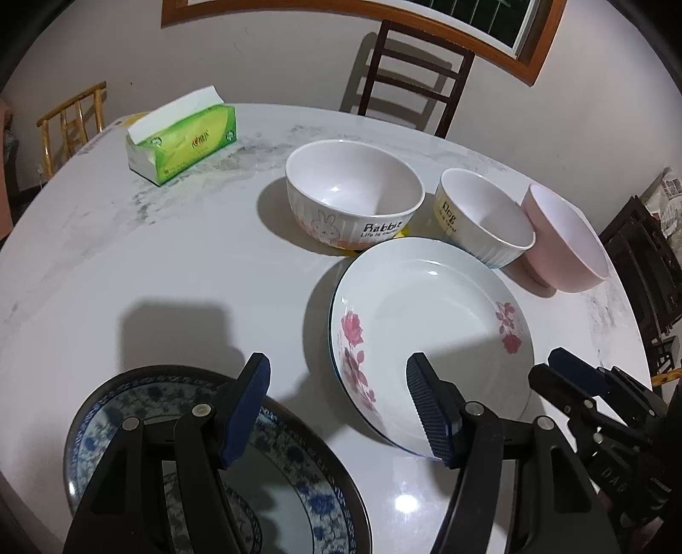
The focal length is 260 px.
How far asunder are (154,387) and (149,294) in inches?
3.47

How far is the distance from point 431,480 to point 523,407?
84 mm

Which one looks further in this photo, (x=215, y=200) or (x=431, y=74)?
(x=431, y=74)

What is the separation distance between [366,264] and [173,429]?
158 mm

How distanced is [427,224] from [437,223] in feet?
0.136

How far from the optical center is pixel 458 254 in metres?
0.211

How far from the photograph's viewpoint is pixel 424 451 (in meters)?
0.124

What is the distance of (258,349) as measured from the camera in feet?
0.552

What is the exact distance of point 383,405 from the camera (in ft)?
0.516

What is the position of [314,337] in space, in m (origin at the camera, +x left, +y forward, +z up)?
(0.017, 0.181, -0.034)

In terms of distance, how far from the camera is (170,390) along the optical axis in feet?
0.394

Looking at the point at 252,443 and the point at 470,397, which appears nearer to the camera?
the point at 252,443

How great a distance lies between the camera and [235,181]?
25.9 centimetres

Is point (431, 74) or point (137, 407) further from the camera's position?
point (431, 74)

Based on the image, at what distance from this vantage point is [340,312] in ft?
0.549

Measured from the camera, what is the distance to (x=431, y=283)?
0.709ft

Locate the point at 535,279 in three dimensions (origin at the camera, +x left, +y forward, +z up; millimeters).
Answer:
(-242, 258, 12)
